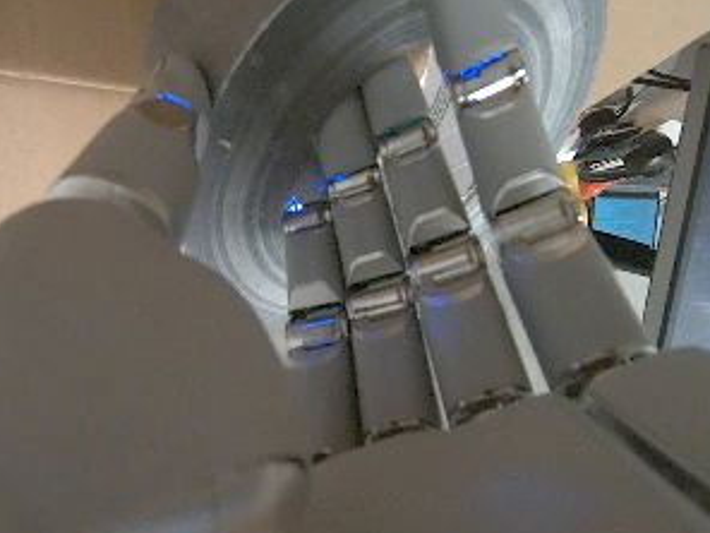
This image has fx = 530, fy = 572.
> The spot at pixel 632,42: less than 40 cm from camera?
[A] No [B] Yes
B
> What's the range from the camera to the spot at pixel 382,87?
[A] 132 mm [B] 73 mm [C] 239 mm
A
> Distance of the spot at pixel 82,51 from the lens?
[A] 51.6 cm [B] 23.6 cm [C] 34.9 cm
B
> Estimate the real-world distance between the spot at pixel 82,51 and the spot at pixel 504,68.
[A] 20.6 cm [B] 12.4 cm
A
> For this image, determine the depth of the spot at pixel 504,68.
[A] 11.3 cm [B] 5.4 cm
A
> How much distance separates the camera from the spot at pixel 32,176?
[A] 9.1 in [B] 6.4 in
A
